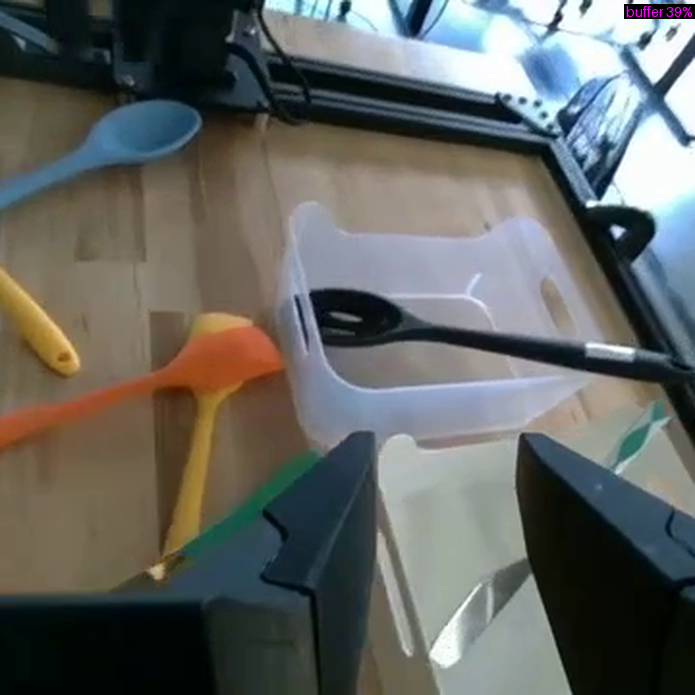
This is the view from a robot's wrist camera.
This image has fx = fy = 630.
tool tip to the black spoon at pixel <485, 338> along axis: 11.3 in.
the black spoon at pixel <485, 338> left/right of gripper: Right.
